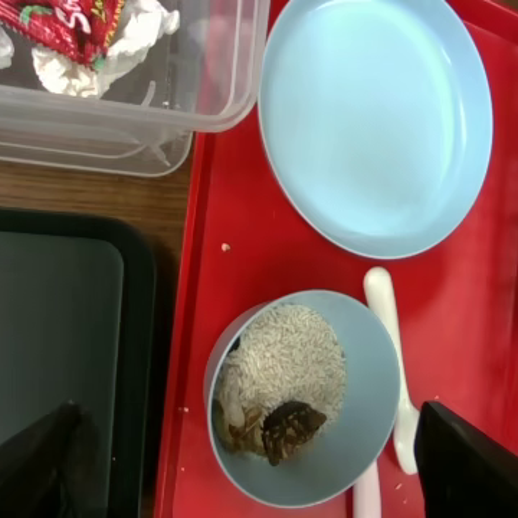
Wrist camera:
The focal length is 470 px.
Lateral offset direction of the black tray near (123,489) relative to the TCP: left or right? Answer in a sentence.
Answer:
The black tray near (123,489) is positioned to the gripper's left.
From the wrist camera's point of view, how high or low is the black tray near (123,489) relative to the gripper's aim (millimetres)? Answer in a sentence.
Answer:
The up/down move of the end effector in its own frame that lines it up with the black tray near (123,489) is 149 millimeters down.
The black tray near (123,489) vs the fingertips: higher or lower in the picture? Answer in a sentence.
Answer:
In the picture, the black tray near (123,489) appears lower than the fingertips.
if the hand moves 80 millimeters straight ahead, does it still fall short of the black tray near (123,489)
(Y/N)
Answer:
Y.
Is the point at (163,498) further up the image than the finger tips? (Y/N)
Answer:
N.
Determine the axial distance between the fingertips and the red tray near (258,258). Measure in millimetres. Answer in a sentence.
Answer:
Projected onto the approach axis, the distance from the fingertips to the red tray near (258,258) comes to 188 millimeters.
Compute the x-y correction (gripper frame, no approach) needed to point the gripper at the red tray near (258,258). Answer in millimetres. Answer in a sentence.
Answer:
To line the gripper up with the red tray near (258,258) in its own frame, it should move 1 millimeter right and 53 millimeters down.
